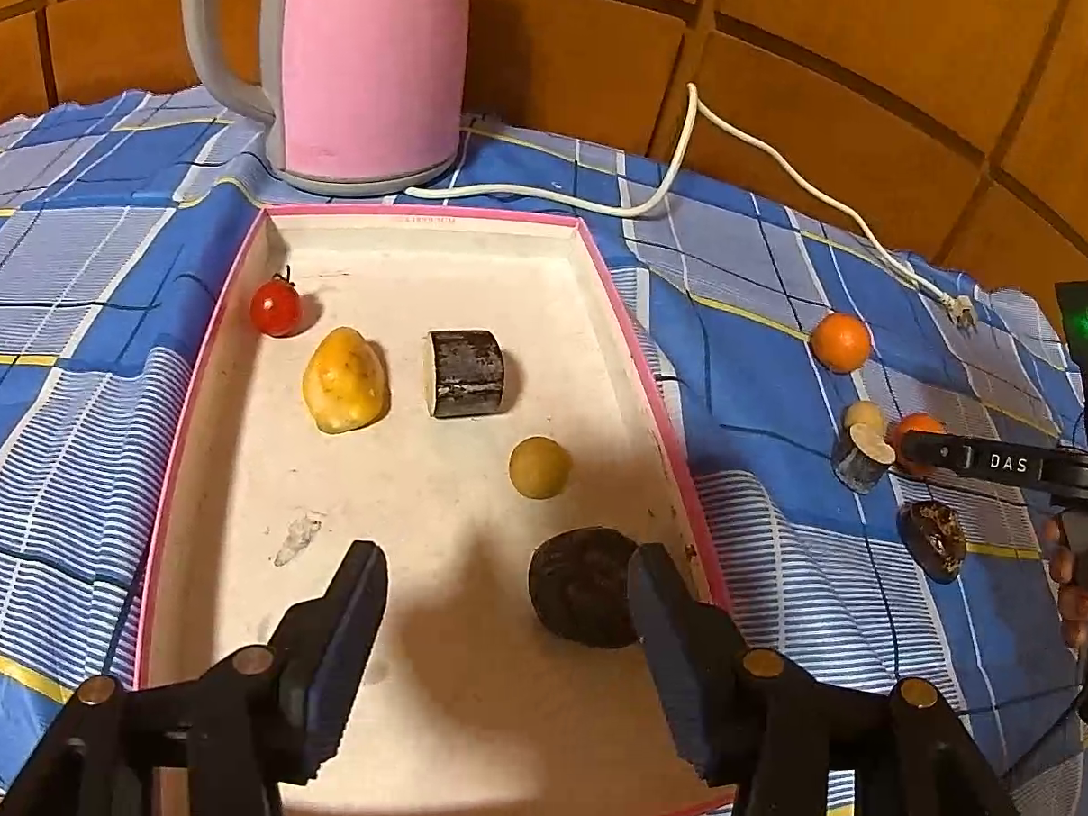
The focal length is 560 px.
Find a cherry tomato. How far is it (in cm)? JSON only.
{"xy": [276, 302], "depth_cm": 23.8}
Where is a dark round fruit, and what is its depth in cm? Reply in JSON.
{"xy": [577, 569], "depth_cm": 17.5}
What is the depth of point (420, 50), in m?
0.287
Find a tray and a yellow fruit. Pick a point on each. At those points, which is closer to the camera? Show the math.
Tray: at (492, 740), depth ≈ 15.5 cm
Yellow fruit: at (347, 394), depth ≈ 21.3 cm
Comparison: 15.5 < 21.3
Answer: tray
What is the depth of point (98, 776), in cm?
4.6
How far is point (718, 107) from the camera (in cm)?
44.5
